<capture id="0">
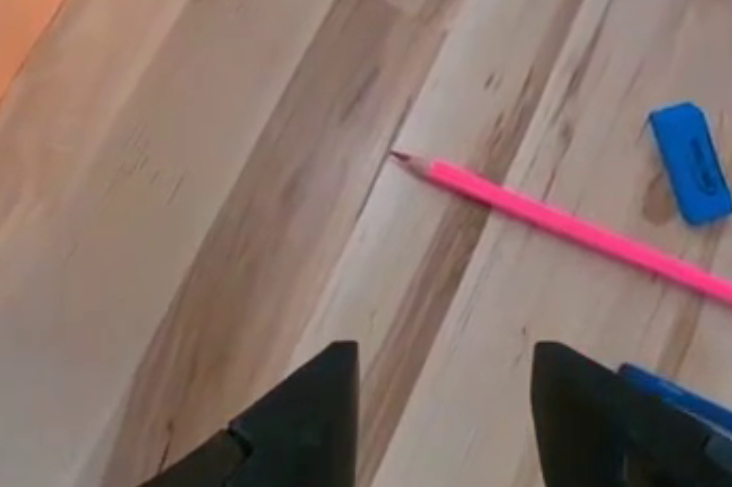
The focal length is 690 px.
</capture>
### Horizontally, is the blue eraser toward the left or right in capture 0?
right

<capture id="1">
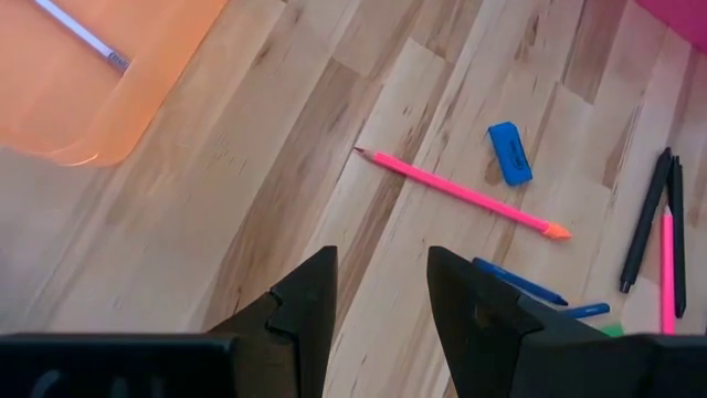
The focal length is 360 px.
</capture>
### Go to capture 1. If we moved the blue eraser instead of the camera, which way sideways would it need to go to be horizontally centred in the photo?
left

